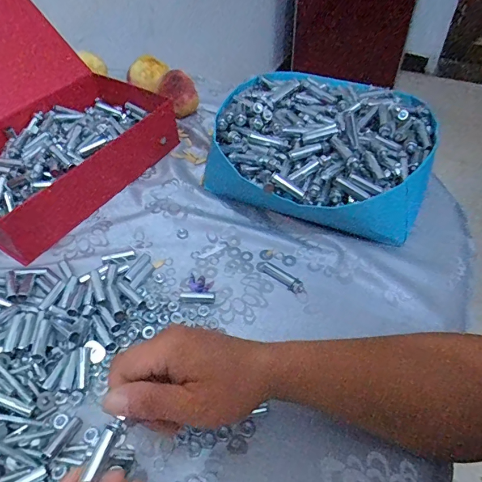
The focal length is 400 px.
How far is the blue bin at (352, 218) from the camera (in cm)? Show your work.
Endpoints: (216, 116), (429, 179)
Real size: about 30.3 cm
Size in the image = sqrt((429 - 216)^2 + (179 - 116)^2) = 222 px
Distance from the camera = focal length * real size / size in the image = 400 * 30.3 / 222 = 54.6 cm
